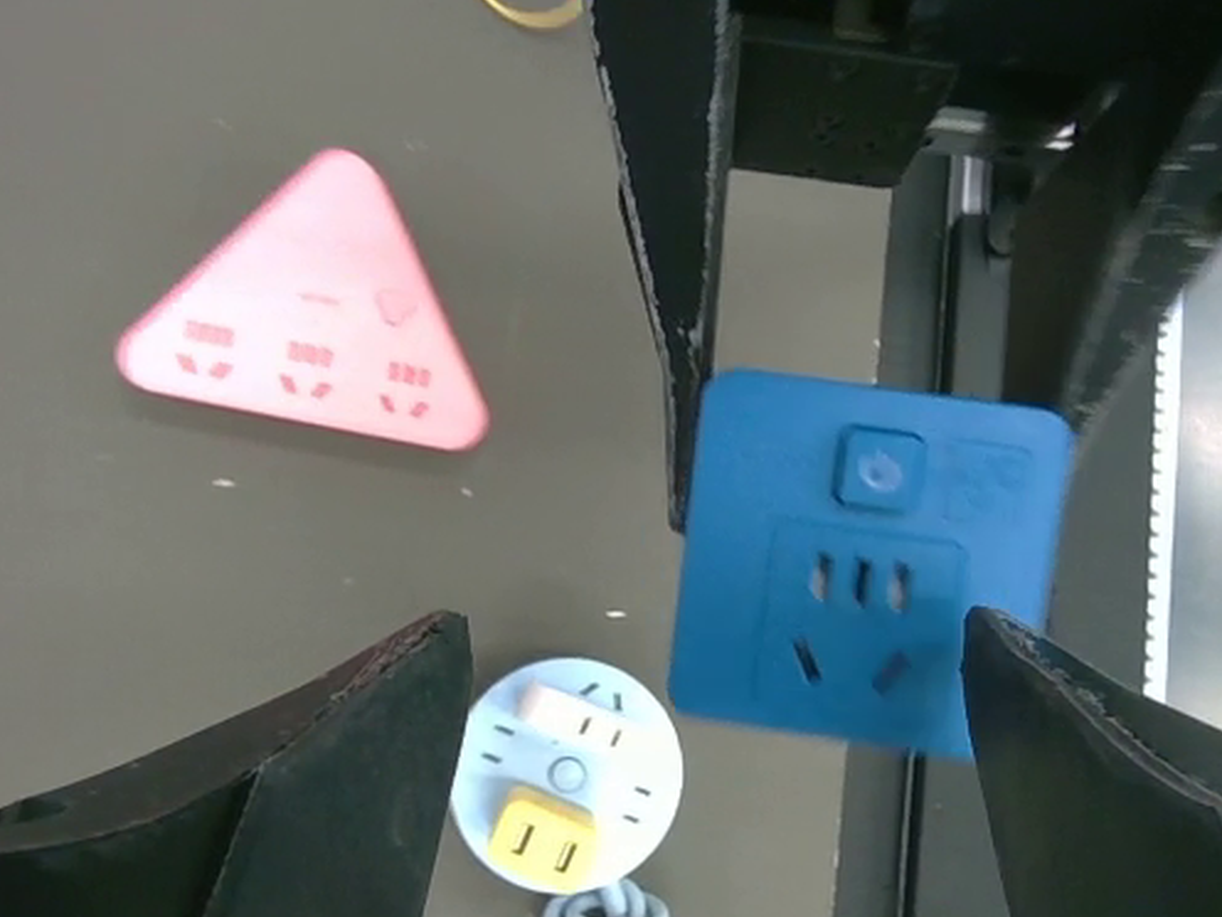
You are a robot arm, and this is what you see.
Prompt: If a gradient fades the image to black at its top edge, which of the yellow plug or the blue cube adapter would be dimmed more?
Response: the blue cube adapter

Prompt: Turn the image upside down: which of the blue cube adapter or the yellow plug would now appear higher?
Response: the yellow plug

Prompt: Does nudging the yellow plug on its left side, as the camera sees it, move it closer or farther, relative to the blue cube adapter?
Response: closer

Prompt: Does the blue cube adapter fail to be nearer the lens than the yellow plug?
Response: no

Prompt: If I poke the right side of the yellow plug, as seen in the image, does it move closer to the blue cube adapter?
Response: no

